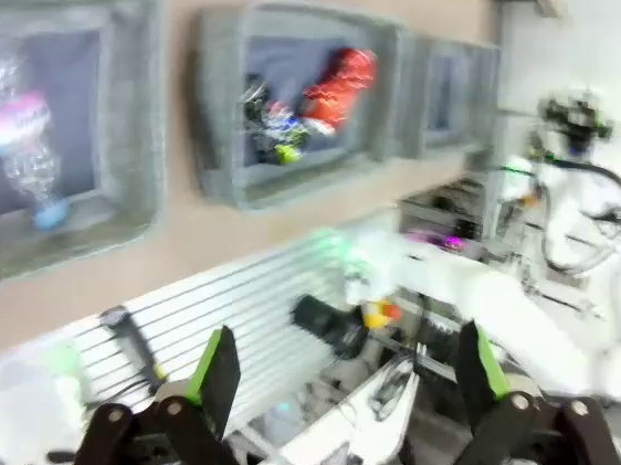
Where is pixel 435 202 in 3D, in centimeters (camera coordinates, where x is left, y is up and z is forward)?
(-72.1, 17.2, 223.1)

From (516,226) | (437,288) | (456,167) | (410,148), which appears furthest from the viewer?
(516,226)

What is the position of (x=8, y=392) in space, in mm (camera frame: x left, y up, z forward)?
(423, -221, 412)

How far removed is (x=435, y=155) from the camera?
27.25 inches

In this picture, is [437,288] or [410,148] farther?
[437,288]

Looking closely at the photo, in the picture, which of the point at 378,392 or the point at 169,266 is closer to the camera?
the point at 169,266

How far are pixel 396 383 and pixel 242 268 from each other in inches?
26.93

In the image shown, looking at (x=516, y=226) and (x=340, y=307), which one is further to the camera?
(x=516, y=226)

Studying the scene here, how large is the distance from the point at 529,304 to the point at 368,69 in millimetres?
536

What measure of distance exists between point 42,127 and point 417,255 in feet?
2.488

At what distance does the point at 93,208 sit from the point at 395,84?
0.425 m

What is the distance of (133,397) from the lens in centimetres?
60.5

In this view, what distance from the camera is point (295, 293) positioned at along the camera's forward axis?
877mm

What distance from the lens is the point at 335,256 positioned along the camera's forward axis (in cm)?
93.2

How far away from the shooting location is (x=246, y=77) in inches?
17.41

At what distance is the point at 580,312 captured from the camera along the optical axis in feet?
9.609

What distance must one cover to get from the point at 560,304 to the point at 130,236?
142.98 inches

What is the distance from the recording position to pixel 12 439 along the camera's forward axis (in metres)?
0.349

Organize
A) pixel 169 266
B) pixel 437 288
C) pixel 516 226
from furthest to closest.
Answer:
pixel 516 226
pixel 437 288
pixel 169 266

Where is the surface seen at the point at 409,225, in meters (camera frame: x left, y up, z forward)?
(-0.708, 0.047, 2.815)

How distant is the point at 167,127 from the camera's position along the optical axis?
401mm

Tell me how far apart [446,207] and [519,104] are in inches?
69.94

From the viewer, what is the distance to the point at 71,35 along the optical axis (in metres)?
0.288
